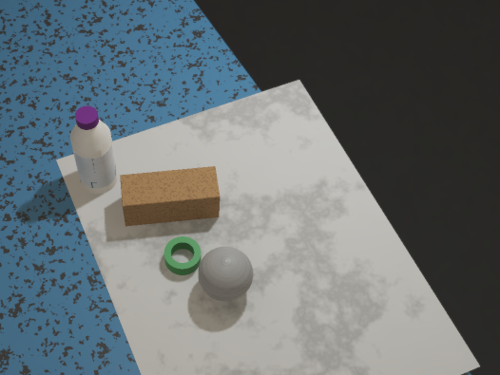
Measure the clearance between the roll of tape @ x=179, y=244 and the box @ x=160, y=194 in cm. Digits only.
3.6
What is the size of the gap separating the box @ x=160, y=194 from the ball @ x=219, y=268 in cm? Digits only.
7.2
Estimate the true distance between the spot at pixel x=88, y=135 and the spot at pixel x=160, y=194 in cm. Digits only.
12.6
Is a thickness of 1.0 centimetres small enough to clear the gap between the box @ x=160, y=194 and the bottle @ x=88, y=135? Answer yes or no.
yes
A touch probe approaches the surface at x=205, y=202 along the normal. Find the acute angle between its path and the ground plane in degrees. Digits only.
2
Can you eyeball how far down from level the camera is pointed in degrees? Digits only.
56
